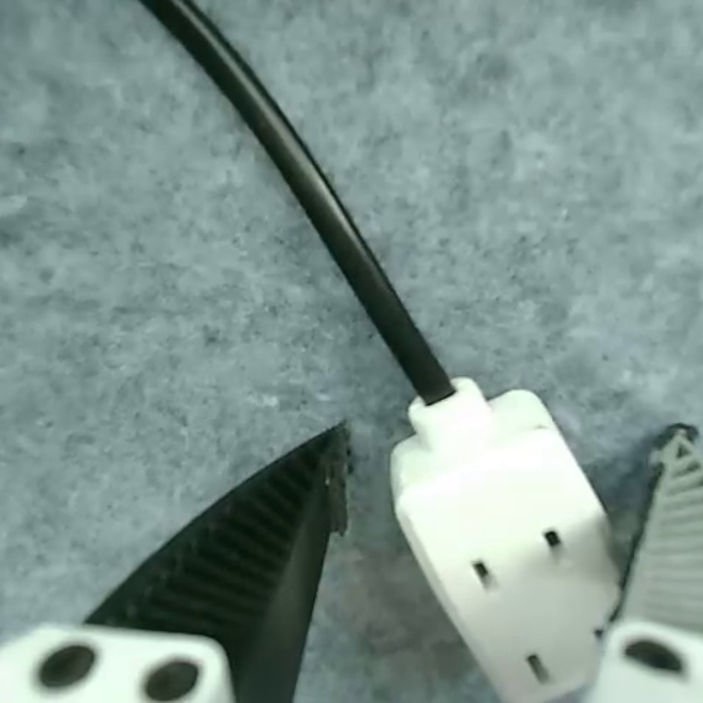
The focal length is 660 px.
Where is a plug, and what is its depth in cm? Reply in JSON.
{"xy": [500, 511], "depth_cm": 10.1}
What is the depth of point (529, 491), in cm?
10.0
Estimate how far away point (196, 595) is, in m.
0.089
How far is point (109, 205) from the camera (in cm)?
10.3
